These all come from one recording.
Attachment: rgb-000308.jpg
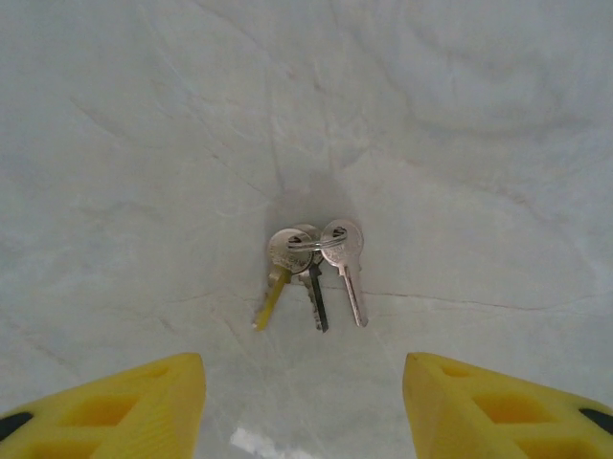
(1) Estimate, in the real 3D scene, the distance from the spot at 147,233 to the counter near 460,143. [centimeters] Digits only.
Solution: 11.4
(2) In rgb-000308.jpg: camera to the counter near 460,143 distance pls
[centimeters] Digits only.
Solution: 13.1
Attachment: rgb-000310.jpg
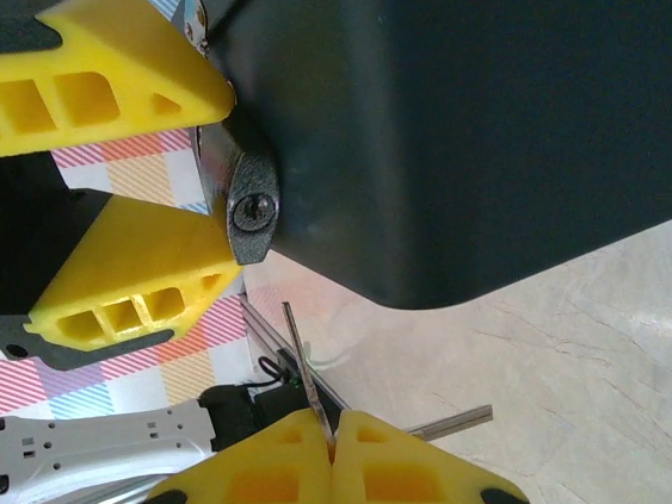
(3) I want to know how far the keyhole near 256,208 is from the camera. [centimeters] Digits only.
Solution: 10.5
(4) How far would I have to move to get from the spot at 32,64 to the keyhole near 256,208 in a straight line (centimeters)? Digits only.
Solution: 5.0
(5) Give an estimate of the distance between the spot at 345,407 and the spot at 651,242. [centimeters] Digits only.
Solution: 37.2
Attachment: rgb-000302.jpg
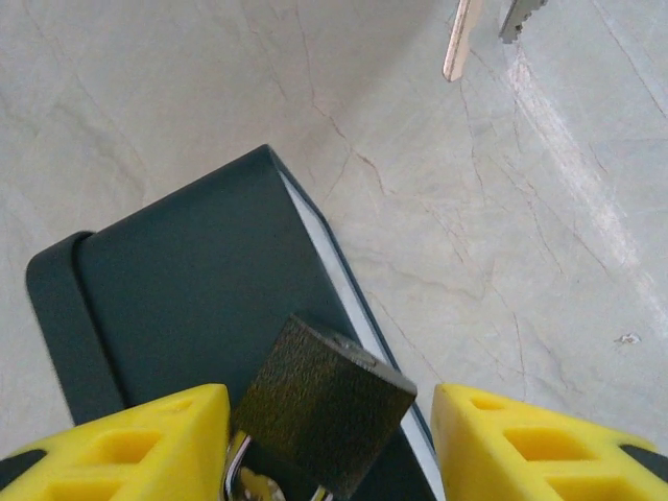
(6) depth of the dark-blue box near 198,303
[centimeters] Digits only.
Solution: 10.4
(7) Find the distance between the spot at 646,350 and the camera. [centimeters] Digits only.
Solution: 19.8
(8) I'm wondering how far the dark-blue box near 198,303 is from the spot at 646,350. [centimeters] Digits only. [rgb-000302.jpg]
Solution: 21.3
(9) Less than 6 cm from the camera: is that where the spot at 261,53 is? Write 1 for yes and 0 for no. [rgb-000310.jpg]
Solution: 0
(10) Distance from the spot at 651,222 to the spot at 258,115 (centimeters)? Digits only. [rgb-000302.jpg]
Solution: 21.7
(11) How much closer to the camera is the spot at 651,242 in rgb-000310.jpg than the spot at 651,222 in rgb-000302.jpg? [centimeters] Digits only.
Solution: 3.8
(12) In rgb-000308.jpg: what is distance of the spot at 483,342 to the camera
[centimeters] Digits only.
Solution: 13.7
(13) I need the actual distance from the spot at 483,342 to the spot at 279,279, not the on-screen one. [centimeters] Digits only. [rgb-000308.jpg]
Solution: 7.9
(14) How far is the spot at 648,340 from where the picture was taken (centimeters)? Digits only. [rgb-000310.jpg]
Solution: 17.3
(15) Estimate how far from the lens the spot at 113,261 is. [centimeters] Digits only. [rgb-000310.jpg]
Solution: 13.5
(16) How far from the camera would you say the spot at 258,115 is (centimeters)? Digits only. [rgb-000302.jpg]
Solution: 24.1
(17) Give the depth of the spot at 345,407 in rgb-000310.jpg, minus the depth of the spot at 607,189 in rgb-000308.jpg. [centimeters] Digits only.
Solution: 34.9
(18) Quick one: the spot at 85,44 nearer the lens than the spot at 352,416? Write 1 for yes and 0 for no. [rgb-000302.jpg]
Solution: 0
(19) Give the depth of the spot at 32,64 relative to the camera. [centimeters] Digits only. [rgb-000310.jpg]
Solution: 8.6
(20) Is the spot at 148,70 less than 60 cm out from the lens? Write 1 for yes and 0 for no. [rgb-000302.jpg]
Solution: 1
